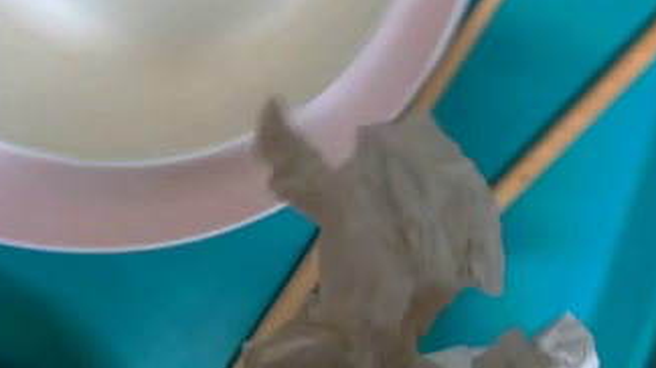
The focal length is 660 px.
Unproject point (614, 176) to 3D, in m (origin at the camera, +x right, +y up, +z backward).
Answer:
(0.088, 0.002, -0.193)

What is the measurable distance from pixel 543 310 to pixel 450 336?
0.031 meters

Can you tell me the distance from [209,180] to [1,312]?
3.01 inches

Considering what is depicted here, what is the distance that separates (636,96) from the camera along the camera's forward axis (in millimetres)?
185

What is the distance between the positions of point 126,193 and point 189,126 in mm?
23

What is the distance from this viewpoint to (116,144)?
17.9cm

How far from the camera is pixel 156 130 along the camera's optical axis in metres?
0.178

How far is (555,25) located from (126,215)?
126 mm

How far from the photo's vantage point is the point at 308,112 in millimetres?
171

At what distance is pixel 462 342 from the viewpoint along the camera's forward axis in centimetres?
21.0

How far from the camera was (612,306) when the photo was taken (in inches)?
8.05

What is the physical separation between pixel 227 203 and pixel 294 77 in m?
0.036

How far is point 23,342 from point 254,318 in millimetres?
67

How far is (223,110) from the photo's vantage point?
175mm

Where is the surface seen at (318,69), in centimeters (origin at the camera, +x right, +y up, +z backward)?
(-0.2, 2.9, -16.9)

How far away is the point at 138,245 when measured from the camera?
0.557 feet

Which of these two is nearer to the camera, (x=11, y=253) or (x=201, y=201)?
(x=201, y=201)

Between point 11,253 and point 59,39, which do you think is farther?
point 11,253

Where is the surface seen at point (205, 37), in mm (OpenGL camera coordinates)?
(-31, 37, -171)

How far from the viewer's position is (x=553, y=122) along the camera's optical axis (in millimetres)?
185
